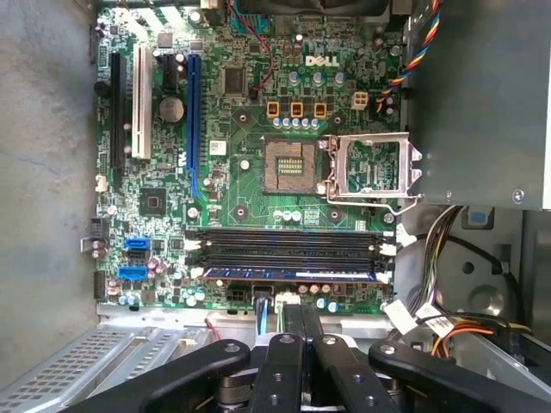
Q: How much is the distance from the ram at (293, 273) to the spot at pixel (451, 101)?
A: 15.6 centimeters
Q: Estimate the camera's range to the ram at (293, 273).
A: 25.9 centimeters
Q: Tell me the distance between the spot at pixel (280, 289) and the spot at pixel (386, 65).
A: 19.4 centimeters
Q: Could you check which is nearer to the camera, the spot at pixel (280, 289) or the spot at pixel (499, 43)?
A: The spot at pixel (499, 43)
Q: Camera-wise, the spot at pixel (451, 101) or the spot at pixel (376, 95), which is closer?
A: The spot at pixel (451, 101)
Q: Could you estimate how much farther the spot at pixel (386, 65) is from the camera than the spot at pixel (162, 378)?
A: 17.6 centimeters
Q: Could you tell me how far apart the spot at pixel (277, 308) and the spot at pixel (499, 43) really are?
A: 20.8 centimeters
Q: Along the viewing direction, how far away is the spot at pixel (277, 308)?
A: 25.6 centimeters
